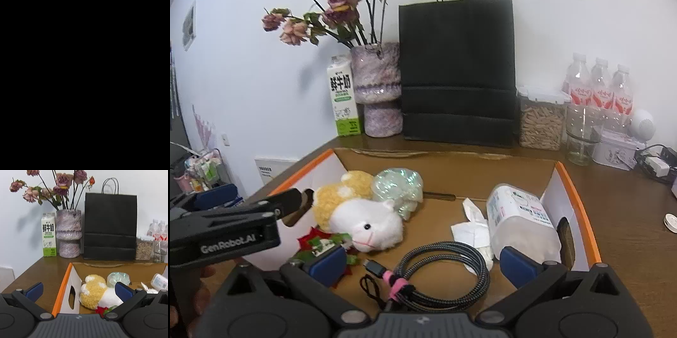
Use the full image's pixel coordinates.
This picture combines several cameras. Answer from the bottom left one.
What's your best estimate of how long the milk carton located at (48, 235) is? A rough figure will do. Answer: 233 mm
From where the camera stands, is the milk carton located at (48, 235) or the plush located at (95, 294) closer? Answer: the plush
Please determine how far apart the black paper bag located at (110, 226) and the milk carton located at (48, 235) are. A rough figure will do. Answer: 313 mm
